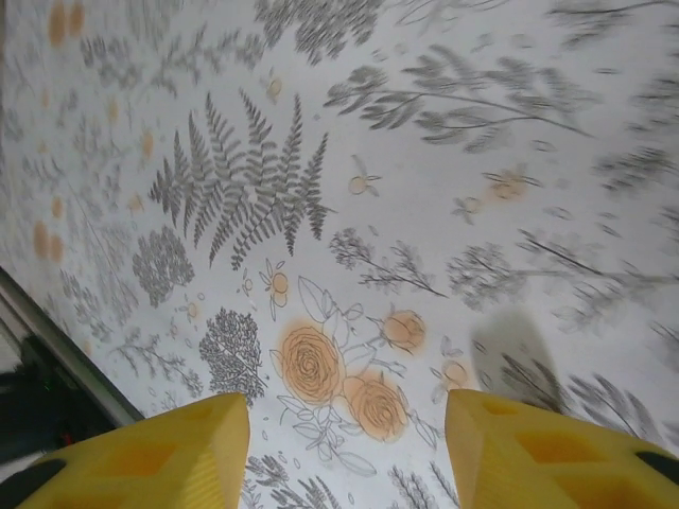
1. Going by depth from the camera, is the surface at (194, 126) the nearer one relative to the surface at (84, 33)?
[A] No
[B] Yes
[B] Yes
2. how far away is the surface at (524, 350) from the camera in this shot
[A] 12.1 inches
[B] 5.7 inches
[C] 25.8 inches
[B] 5.7 inches
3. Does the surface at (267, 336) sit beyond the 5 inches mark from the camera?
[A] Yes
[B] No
[A] Yes
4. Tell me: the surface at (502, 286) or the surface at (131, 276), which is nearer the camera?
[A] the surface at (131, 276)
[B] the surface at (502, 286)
[B] the surface at (502, 286)
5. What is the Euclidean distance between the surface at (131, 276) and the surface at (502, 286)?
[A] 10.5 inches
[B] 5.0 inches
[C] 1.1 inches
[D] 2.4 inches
[A] 10.5 inches
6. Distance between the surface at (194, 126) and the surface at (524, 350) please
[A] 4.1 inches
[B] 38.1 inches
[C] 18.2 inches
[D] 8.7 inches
[D] 8.7 inches
